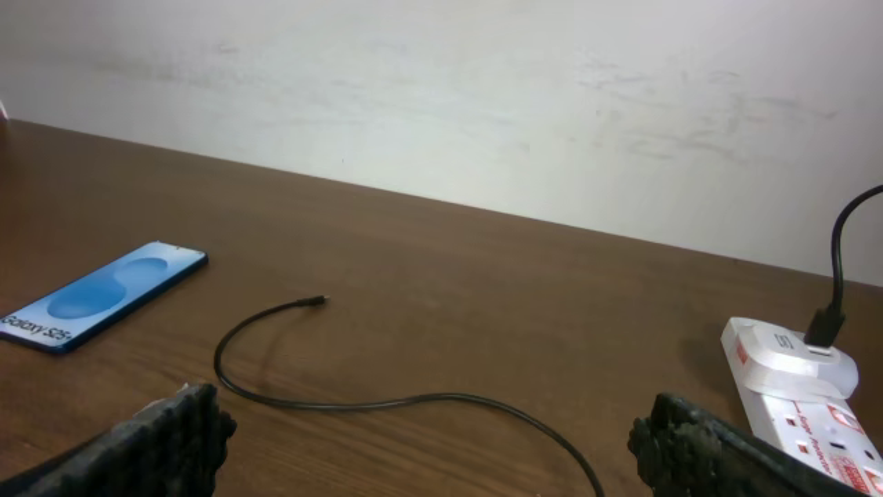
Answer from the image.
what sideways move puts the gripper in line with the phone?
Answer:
12.0 in to the left
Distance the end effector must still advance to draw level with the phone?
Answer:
9.0 in
